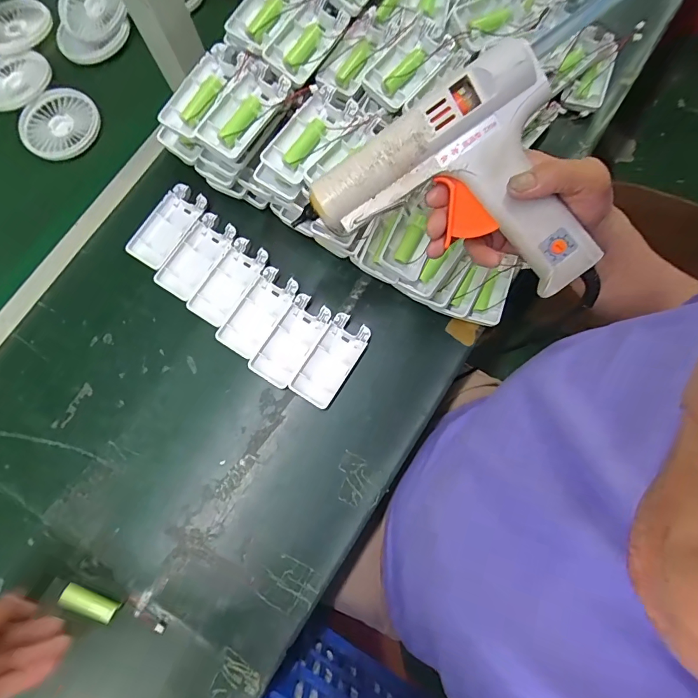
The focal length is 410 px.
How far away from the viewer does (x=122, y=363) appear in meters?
0.425

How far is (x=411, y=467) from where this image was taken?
458mm

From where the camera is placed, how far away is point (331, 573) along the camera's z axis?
392 mm

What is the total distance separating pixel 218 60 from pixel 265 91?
5.4 cm

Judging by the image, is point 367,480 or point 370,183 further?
point 367,480

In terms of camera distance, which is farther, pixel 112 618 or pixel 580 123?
pixel 580 123

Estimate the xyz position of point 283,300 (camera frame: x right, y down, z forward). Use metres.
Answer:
(-0.068, -0.051, 0.432)

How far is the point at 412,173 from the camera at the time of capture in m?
0.292

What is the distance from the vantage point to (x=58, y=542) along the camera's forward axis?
39.4cm

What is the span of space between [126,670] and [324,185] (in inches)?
18.01

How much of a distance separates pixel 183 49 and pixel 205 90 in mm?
73

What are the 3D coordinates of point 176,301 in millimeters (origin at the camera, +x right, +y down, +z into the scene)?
(-179, -49, 428)

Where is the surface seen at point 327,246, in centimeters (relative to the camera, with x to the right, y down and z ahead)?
(-2.3, -10.9, 44.2)

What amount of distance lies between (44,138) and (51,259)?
0.152 meters

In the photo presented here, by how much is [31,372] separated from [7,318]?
2.59 inches

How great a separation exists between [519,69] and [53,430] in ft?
1.641

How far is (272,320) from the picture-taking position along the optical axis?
42.7 centimetres

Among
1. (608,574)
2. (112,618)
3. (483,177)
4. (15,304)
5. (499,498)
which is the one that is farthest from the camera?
(15,304)

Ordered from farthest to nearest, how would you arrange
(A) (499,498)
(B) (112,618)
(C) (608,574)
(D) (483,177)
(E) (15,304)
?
(E) (15,304)
(B) (112,618)
(D) (483,177)
(A) (499,498)
(C) (608,574)

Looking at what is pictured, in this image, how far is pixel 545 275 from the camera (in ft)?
0.986

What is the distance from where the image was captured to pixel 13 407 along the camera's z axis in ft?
1.370

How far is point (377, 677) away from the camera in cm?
59.5

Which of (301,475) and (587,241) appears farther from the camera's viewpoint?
(301,475)
